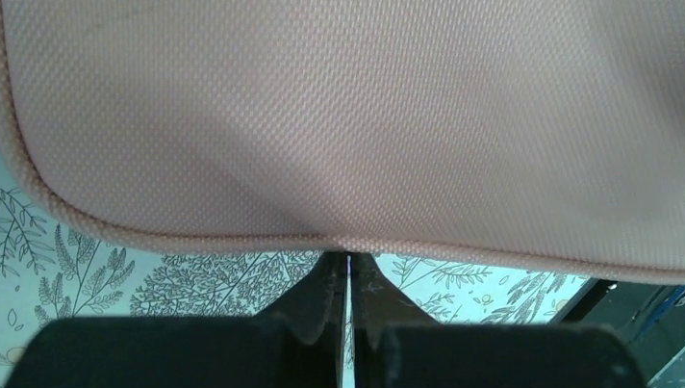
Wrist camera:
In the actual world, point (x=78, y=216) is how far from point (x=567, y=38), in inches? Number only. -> 4.9
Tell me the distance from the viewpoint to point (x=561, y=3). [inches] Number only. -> 4.0
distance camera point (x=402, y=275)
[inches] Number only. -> 9.6
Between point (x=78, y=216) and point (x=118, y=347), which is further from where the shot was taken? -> point (x=78, y=216)
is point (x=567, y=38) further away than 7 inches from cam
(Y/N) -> N.
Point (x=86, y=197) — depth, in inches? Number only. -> 3.7
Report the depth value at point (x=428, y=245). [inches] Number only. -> 4.3
